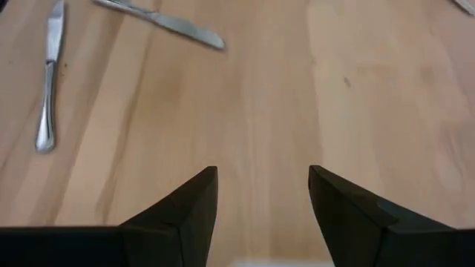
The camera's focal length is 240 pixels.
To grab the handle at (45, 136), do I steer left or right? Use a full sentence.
Relative to the gripper, the handle at (45, 136) is on the left.
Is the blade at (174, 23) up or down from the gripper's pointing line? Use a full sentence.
In the tool frame, the vertical direction toward the blade at (174, 23) is up.
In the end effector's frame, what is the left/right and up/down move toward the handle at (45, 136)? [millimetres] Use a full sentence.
In gripper coordinates, pointing the fingers straight at the handle at (45, 136) calls for a shift of 208 mm left and 31 mm down.
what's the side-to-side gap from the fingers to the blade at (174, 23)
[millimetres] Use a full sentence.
The side-to-side move that centers the gripper on the blade at (174, 23) is 93 mm left.
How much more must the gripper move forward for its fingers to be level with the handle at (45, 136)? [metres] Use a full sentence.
Projected onto the approach axis, the distance from the fingertips to the handle at (45, 136) comes to 0.130 m.
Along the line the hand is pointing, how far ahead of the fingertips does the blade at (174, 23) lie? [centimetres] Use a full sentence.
The fingertips would draw level with the blade at (174, 23) after a forward move of 23.6 cm.
